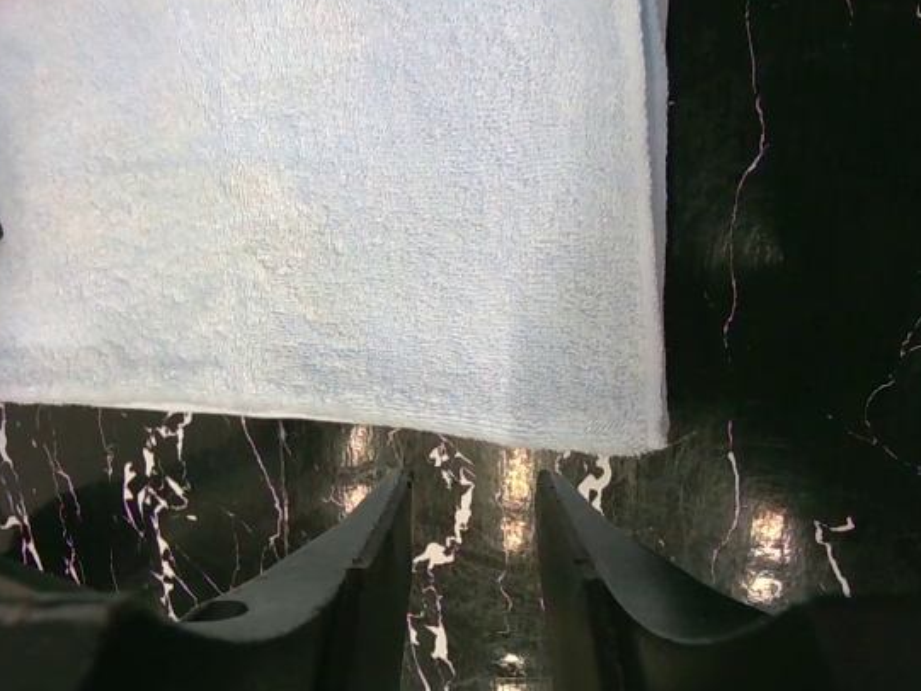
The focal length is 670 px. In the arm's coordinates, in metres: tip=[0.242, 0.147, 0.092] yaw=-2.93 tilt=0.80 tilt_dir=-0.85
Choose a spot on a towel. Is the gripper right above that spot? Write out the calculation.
Towel: pixel (363, 205)
Spot straight below the gripper: (566, 428)
Offset right in the picture ≈ -0.072 m
Offset up in the picture ≈ 0.070 m
Picture right, in the arm's axes = (cos(yaw), sin(yaw)) = (cos(-2.93), sin(-2.93)) = (-0.978, -0.210)
Picture up, in the arm's axes = (-sin(yaw), cos(yaw)) = (0.210, -0.978)
Move = offset right × picture right + offset up × picture up = -0.072 × (-0.978, -0.210) + 0.070 × (0.210, -0.978) = (0.085, -0.053) m
Goal = tip + move = (0.242, 0.147) + (0.085, -0.053) = (0.327, 0.094) m
Distance to move = √(0.085² + (-0.053)²) = 0.100 m
Lined up (within 0.02 m)? 0.100 ≥ 0.02, so no
